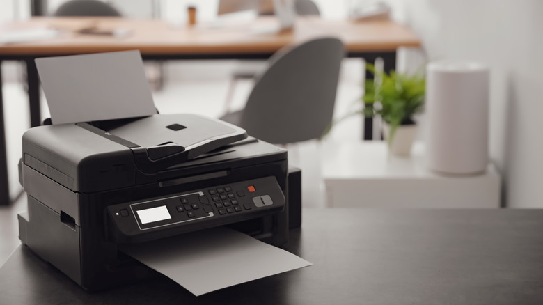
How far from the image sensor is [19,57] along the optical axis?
3145mm

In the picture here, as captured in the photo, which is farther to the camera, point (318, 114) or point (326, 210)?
point (318, 114)

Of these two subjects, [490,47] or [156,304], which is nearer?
[156,304]

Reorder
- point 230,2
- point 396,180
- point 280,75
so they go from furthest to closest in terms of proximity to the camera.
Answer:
point 230,2, point 280,75, point 396,180

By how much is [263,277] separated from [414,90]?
1.61 meters

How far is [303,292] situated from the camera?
0.98 metres

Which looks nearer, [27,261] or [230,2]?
[27,261]

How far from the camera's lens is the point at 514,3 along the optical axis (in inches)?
81.4

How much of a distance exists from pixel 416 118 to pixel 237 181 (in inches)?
100

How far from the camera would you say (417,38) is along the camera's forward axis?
3.26 m

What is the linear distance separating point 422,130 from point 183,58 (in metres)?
1.27

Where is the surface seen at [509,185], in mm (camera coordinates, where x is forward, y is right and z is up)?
(2232, 762, -106)

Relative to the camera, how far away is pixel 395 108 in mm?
2422

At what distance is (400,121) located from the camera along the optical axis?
8.17ft

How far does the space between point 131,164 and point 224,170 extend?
0.51 ft

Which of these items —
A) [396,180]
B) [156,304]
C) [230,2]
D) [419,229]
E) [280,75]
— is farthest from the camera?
[230,2]

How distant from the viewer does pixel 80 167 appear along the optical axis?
0.93m

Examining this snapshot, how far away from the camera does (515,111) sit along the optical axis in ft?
7.01

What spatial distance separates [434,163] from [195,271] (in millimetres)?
1466

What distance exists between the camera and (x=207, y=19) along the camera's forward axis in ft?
13.2

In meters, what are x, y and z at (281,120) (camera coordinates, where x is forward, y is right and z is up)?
(2.85, 0.04, 0.13)

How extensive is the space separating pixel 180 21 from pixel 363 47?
47.6 inches

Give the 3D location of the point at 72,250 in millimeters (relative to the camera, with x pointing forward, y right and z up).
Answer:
(988, -283, -139)
